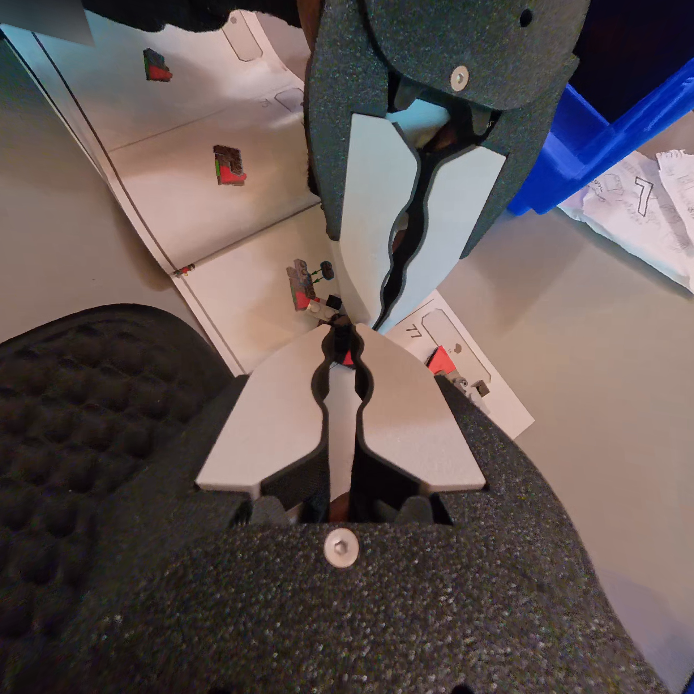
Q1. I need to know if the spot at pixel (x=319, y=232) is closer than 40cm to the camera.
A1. Yes.

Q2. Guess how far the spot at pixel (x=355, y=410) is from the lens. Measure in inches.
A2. 6.2

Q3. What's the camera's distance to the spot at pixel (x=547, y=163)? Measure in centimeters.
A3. 15.2

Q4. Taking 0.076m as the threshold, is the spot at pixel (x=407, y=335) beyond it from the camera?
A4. Yes.

